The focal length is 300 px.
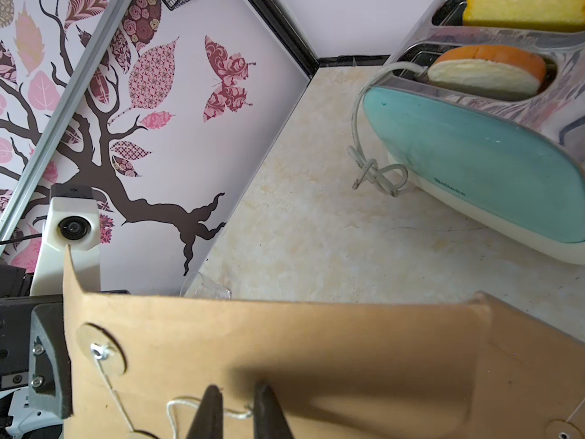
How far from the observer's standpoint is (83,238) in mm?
198

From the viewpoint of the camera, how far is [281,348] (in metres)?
0.086

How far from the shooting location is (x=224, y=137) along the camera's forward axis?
2.603 ft

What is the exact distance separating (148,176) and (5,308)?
56.7 cm

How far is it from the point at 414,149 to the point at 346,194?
0.186 meters

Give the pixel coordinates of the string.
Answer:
[115, 397]

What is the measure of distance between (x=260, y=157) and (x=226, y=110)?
0.548 ft

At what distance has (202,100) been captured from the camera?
72.5 centimetres

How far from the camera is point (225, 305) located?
87mm

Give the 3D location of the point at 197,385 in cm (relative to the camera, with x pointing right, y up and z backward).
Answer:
(-3.4, -5.5, -10.1)

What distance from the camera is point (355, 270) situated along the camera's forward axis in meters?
0.527

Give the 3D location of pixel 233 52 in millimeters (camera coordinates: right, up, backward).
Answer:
(-151, 379, -735)

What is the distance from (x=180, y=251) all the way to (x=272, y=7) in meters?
0.625

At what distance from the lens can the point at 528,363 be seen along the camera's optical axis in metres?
0.369

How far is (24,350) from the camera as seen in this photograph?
0.185 metres

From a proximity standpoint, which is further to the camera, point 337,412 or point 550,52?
point 550,52

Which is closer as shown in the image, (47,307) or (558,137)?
(47,307)
